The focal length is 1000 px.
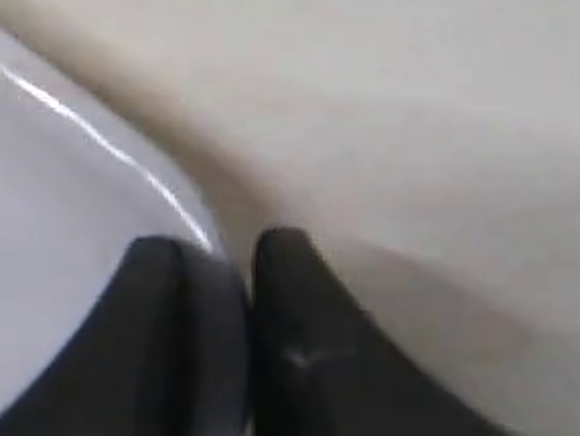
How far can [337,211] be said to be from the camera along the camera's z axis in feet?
0.478

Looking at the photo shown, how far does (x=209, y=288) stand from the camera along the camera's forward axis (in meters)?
0.136

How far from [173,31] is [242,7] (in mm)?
12

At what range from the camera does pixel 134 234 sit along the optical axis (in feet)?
0.452

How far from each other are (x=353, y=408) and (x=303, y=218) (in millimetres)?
68

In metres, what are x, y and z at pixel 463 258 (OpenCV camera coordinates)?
(0.023, 0.005, 0.142)

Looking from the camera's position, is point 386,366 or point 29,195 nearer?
point 386,366

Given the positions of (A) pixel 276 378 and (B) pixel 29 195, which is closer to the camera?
(A) pixel 276 378

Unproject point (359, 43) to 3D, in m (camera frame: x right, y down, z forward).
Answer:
(0.010, -0.025, 0.145)

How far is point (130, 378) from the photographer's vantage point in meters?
0.084

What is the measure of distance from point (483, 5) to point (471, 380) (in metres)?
0.051

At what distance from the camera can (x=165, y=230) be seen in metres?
0.137

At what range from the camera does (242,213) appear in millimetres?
149

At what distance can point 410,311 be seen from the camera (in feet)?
0.471

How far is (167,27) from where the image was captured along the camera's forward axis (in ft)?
0.498

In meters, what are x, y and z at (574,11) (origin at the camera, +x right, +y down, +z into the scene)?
(0.038, -0.028, 0.138)

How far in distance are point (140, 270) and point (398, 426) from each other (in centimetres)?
3.8

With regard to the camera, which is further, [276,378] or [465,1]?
[465,1]

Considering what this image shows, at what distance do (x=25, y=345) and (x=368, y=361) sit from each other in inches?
2.55

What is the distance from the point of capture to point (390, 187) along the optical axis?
0.473 feet
